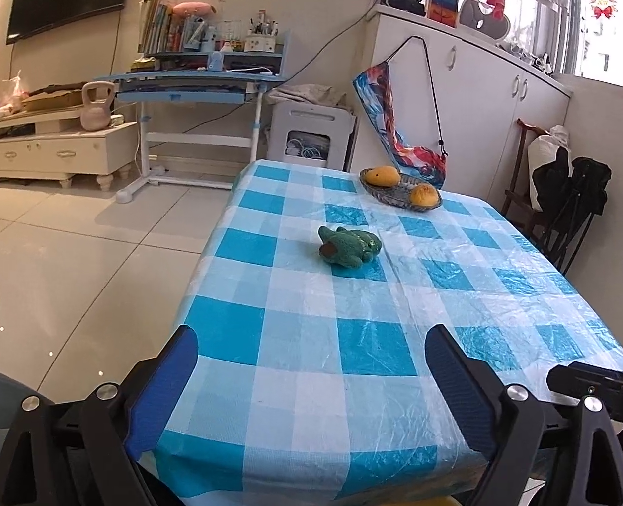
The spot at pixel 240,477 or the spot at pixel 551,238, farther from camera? The spot at pixel 551,238 sits farther back.
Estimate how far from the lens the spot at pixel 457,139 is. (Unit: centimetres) It's about 131.6 cm away.
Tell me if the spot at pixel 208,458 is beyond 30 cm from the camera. no
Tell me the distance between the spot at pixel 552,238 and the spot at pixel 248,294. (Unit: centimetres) 160.8 cm
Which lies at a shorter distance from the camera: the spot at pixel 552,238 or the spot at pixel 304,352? The spot at pixel 304,352 is closer to the camera.
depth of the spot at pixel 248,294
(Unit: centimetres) The spot at pixel 248,294 sits about 24.6 cm away.
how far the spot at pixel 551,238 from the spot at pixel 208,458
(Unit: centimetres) They're about 168.2 cm apart.
